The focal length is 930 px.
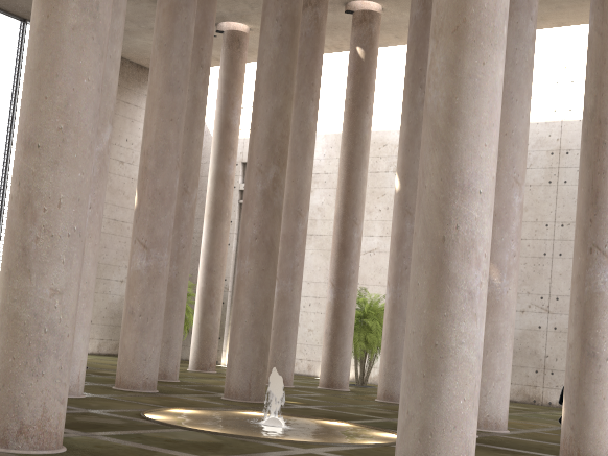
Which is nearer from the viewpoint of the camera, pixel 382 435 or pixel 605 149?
pixel 605 149

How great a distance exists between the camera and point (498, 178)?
16666mm

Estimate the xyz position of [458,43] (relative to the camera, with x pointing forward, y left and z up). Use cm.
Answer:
(954, -157, 188)

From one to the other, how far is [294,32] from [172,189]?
3913 millimetres

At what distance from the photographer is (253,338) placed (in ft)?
57.7

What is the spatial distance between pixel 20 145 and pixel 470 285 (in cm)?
469

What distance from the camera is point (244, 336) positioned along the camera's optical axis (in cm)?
1759

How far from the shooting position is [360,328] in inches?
1071

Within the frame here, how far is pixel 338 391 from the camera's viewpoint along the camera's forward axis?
77.5 ft

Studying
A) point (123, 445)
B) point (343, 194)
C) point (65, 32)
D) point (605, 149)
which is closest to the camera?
point (65, 32)

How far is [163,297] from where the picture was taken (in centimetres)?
1787

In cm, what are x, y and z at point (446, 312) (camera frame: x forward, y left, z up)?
(921, -141, -84)

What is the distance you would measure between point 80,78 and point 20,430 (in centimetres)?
350

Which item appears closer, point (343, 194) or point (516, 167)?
point (516, 167)

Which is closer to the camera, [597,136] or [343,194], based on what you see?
[597,136]

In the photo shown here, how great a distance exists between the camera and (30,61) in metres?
9.27

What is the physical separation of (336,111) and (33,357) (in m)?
23.7

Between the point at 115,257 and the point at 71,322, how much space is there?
23.9m

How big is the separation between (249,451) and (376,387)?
17.5 metres

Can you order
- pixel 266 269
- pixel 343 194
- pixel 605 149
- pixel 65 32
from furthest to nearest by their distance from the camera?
pixel 343 194 > pixel 266 269 > pixel 605 149 > pixel 65 32

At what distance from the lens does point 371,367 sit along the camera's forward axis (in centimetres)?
2758

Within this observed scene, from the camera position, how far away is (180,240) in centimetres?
2155

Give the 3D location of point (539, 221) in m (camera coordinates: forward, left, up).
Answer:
(27.12, -6.84, 0.18)
